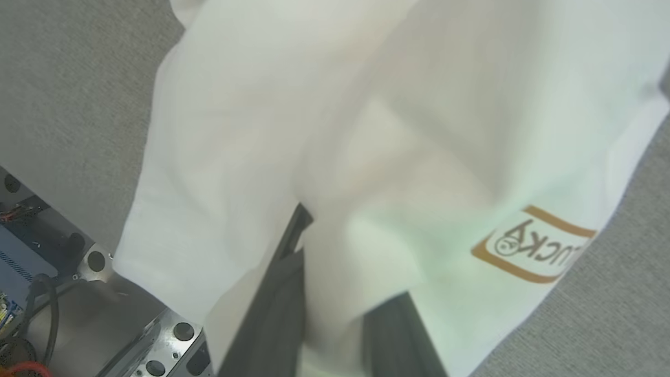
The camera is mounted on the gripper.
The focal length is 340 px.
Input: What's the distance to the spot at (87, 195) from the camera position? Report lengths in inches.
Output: 7.4
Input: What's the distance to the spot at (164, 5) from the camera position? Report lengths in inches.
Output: 6.0
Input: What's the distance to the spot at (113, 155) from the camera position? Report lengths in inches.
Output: 7.0
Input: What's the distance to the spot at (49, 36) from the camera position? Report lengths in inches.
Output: 6.5
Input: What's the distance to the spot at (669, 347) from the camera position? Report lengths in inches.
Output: 6.2
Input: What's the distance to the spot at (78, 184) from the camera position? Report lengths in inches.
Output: 7.3
